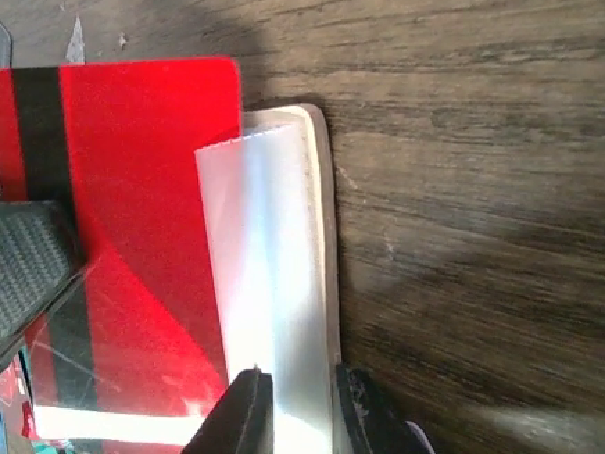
Prompt: how far point 93,361 from point 343,240
[cm] Round it. Just the number.
Response: 6

Prompt: depth from camera for point 93,361
[cm] Round it. Just the number.
Response: 12

Prompt: whats closer to the camera point 333,378 or point 512,11
Response: point 512,11

Prompt: how far away is point 118,325 from the camera in this shot
[cm] Round it. Just the number.
Response: 11

Prompt: Let me know the depth of point 518,426. [cm] Round it. Just the number.
Response: 8

Prompt: Estimate depth: point 79,95. [cm] Round it. Just the number.
Response: 10

Prompt: What's the camera depth reading for point 343,240 in cm? Round it. Just the number.
Response: 9

